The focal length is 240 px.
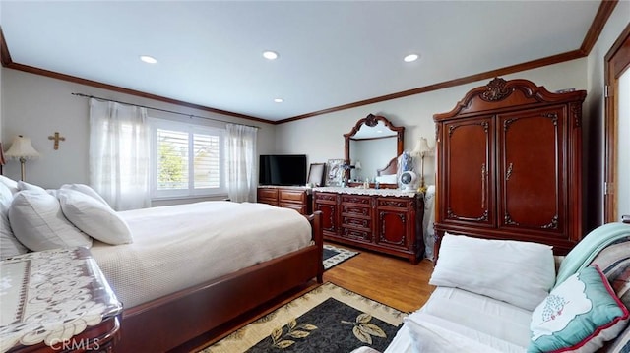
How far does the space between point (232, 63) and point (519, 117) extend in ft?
9.42

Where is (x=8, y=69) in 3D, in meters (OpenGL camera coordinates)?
(-3.39, 1.19, -2.70)

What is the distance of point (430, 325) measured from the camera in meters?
0.72

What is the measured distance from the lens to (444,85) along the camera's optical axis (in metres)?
3.16

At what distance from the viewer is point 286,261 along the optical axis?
6.96 ft

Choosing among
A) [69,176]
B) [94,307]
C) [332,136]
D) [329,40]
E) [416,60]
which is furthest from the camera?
[332,136]

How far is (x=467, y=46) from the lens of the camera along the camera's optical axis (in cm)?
228

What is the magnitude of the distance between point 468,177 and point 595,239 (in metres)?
1.43

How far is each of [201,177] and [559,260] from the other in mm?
4557

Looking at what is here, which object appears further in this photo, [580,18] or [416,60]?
[416,60]

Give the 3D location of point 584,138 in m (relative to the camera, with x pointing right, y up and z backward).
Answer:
(2.57, 0.37, -2.33)

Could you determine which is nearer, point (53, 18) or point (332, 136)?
point (53, 18)

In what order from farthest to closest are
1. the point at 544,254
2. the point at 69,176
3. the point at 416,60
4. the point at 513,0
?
the point at 69,176 → the point at 416,60 → the point at 513,0 → the point at 544,254

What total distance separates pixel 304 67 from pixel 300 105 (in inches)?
60.1

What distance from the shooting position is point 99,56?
98.0 inches

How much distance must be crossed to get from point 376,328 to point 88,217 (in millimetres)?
1985

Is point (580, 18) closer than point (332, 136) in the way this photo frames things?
Yes

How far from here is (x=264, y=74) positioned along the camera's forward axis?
2.90m

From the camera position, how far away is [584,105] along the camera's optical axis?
237 cm

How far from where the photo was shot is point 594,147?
221cm

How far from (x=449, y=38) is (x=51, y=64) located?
163 inches

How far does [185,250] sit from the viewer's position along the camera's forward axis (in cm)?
156

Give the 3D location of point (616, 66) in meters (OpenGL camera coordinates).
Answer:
(2.08, 0.76, -1.68)
